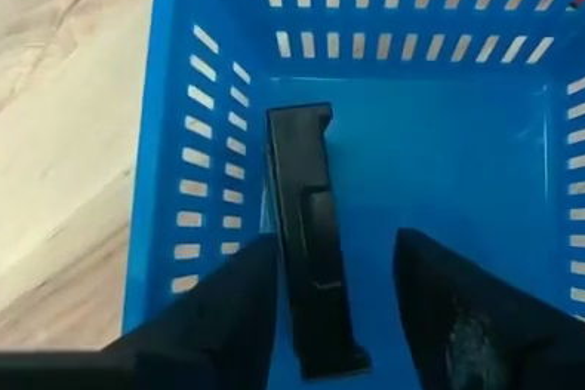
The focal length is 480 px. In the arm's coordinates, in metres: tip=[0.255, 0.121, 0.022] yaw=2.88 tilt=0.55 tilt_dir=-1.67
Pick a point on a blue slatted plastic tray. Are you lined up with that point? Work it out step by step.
Blue slatted plastic tray: pixel (525, 48)
Spot straight below the gripper: (341, 250)
Offset right in the image ≈ 0.051 m
Offset up in the image ≈ 0.053 m
Image right, in the arm's axes = (cos(yaw), sin(yaw)) = (cos(2.88), sin(2.88)) = (-0.966, 0.259)
Image up, in the arm's axes = (-sin(yaw), cos(yaw)) = (-0.259, -0.966)
Move = offset right * image right + offset up * image up = 0.051 * (-0.966, 0.259) + 0.053 * (-0.259, -0.966) = (-0.063, -0.038) m
New position = tip + move = (0.255, 0.121) + (-0.063, -0.038) = (0.192, 0.083) m
Length of the move = sqrt((-0.063)^2 + (-0.038)^2) = 0.074 m
Lined up (within 0.02 m)? 0.074 >= 0.02, so no
